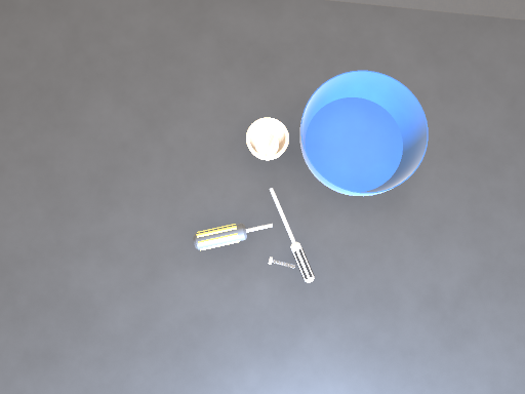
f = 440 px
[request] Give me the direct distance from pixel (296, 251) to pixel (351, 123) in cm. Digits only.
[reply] 17.6
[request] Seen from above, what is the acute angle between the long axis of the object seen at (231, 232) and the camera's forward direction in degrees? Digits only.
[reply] 74
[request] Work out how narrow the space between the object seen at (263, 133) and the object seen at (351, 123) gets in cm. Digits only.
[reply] 1.2
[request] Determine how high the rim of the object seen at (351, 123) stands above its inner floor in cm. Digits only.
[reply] 5.6
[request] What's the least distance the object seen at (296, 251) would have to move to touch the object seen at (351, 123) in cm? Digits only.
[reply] 5.0
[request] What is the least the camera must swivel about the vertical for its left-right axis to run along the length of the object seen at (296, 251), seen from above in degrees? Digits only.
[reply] 67
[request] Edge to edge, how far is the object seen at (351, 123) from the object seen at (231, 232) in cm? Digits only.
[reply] 7.6
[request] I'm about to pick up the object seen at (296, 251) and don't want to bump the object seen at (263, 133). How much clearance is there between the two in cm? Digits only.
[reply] 3.4
